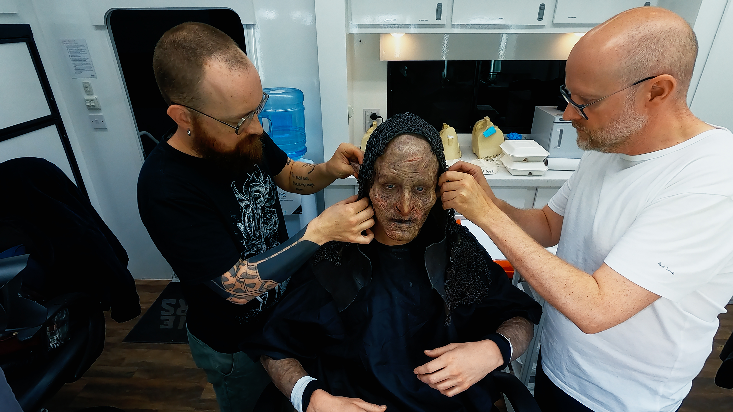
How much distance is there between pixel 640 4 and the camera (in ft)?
8.27

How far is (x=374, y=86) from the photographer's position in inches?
120

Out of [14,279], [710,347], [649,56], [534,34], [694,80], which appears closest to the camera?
[649,56]

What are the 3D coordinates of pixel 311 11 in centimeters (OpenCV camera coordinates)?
(-36, -128, 249)

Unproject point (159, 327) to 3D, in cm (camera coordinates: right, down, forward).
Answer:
(-148, 87, 271)

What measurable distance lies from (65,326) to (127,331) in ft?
4.08

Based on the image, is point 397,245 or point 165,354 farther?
point 165,354

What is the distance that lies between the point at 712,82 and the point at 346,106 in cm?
230

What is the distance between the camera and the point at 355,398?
1059mm

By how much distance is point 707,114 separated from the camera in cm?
245

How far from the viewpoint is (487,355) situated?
3.44ft

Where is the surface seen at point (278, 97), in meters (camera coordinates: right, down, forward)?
(-0.64, -0.79, 2.73)

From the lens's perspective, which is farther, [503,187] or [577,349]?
[503,187]

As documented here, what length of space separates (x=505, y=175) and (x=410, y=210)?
1808mm

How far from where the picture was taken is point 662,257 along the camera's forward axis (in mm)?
834

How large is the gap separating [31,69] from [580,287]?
10.8 ft

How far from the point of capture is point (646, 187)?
37.6 inches

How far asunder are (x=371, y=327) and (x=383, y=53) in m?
2.31

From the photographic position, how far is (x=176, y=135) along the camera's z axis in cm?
114

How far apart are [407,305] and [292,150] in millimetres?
1899

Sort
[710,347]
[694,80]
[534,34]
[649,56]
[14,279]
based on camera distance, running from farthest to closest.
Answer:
[534,34]
[694,80]
[14,279]
[710,347]
[649,56]

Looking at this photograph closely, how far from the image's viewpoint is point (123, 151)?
2834 millimetres
